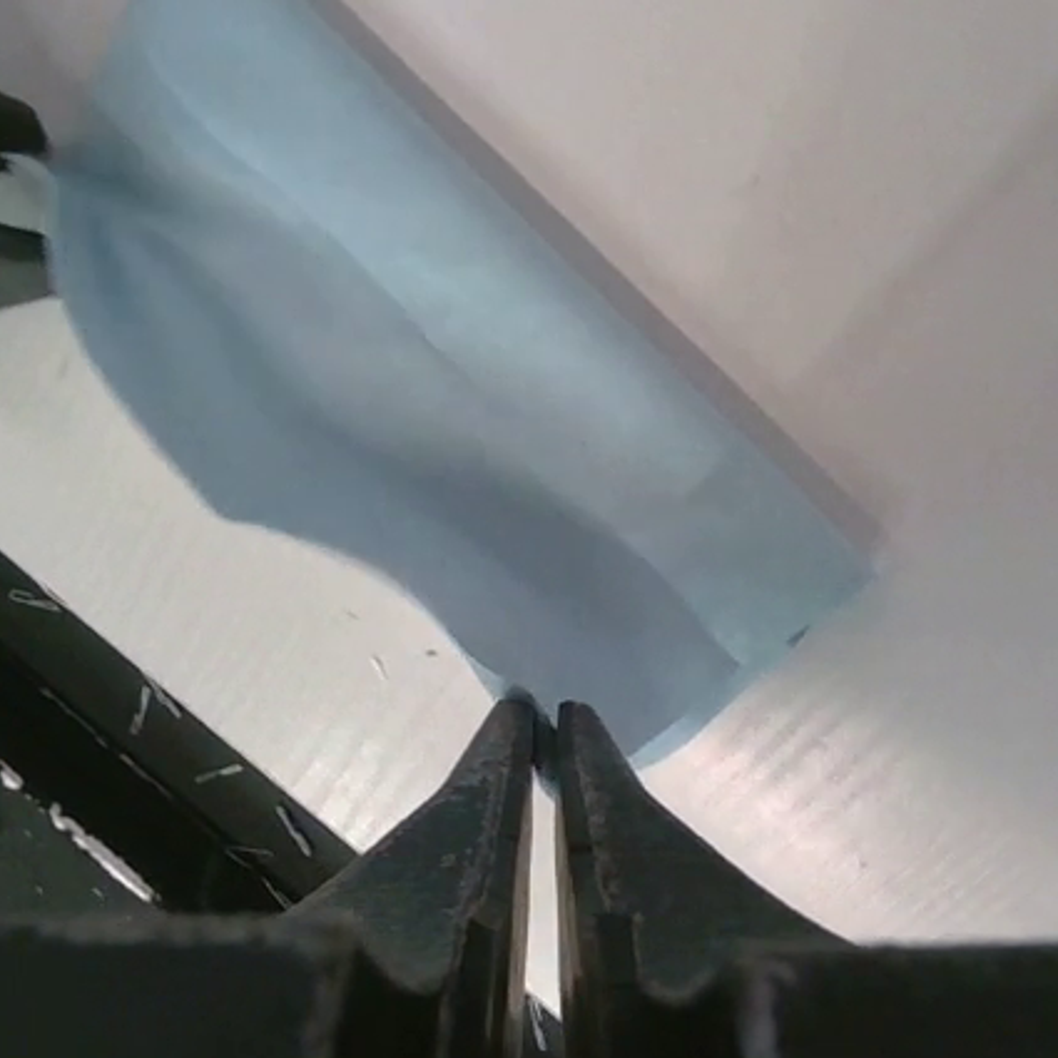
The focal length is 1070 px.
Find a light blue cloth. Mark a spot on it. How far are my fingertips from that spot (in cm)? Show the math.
Where the fingertips would meet: at (541, 722), depth ≈ 14.9 cm
Light blue cloth: at (402, 397), depth ≈ 16.8 cm
Ahead = object depth − fingertip depth = 16.8 − 14.9 = 1.9 cm
Right of the fingertips ≈ -2.2 cm
Down from the fingertips ≈ -4.9 cm
Total distance = √(ahead² + right² + down²) = √(1.9² + (-2.2)² + (-4.9)²) = 5.7 cm
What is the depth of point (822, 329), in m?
0.15
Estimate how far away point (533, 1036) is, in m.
0.09
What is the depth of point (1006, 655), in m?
0.15
